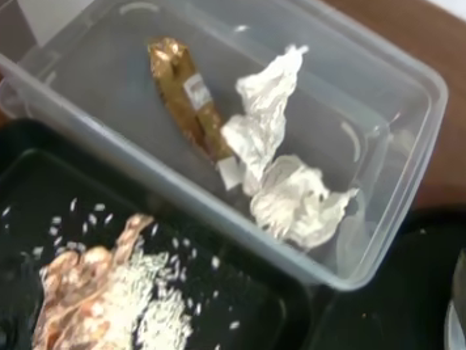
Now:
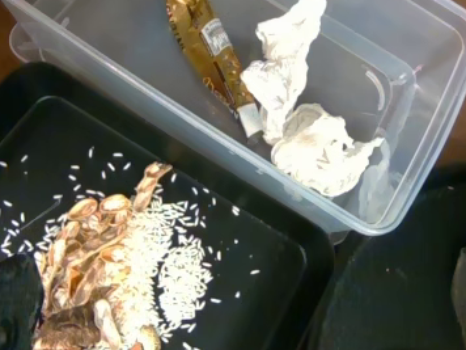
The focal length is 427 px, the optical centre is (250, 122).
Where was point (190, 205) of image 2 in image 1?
[171, 256]
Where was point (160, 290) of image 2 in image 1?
[139, 345]
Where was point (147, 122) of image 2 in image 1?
[129, 175]
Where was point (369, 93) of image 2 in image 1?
[345, 144]
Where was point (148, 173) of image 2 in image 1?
[129, 225]
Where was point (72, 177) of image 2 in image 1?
[54, 230]
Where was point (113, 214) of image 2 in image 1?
[93, 267]
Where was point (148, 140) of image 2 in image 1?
[130, 192]
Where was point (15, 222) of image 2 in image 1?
out of view
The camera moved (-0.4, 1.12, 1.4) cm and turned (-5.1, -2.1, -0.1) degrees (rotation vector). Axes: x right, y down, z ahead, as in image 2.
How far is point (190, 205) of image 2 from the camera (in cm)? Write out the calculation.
Same point in image 1: (171, 256)
Lens distortion: small
Corrected for the turn = (171, 256) rotated by (5.1, 2.1, 0.1) degrees = (189, 214)
Shift in y = 214 − 205 = 9 px, too small to triangulate
Depth by eye ≈ 32.9 cm
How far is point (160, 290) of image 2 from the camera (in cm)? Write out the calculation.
Same point in image 1: (139, 345)
Lens distortion: small
Corrected for the turn = (139, 345) rotated by (5.1, 2.1, 0.1) degrees = (159, 297)
Shift in y = 297 − 290 = 7 px, too small to triangulate
Depth by eye ≈ 30.3 cm
